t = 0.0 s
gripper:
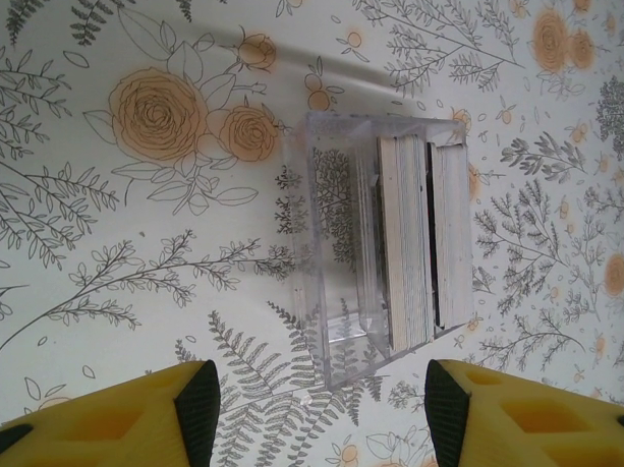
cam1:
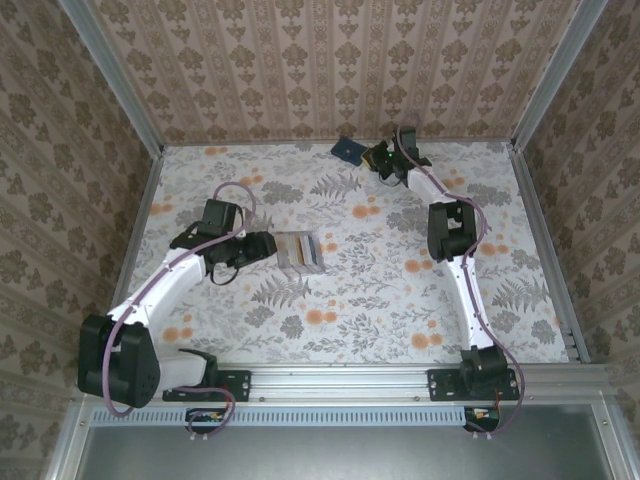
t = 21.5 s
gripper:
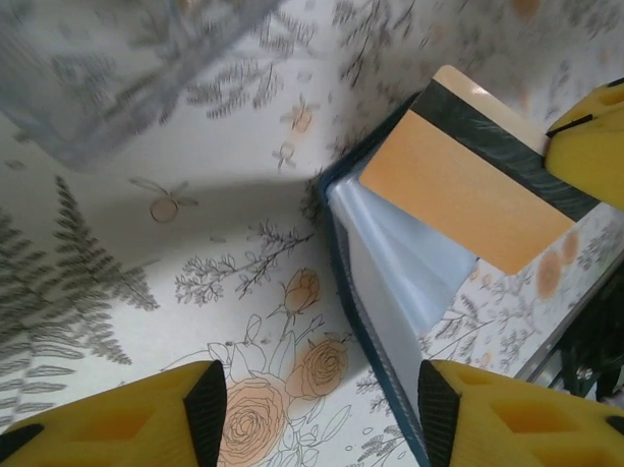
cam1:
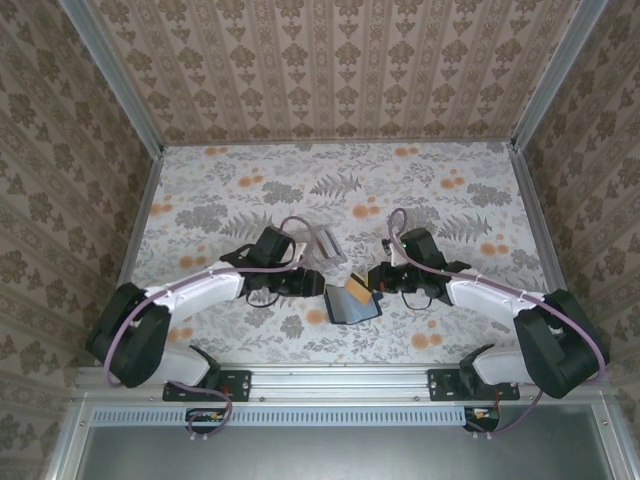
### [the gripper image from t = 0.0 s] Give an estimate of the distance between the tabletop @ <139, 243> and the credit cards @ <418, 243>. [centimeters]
11.8 cm

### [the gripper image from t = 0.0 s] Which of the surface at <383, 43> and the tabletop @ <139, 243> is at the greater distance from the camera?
the surface at <383, 43>

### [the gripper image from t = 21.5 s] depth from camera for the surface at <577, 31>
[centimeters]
29.2 cm

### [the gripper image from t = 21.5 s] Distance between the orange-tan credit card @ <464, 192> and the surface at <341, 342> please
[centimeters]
8.6 cm

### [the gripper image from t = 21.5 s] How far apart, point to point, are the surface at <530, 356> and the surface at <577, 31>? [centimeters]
24.8 cm

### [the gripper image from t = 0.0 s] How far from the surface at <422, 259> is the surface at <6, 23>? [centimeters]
18.0 cm

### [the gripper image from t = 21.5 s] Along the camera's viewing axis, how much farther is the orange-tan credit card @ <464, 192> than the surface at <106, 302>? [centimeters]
3.0 cm

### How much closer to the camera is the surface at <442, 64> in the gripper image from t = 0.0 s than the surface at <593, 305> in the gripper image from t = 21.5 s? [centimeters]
10.9 cm

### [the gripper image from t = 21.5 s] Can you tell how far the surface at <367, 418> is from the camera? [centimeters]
19.9 cm

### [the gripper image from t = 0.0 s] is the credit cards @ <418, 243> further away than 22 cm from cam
no

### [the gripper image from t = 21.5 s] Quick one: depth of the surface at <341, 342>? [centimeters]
18.3 cm

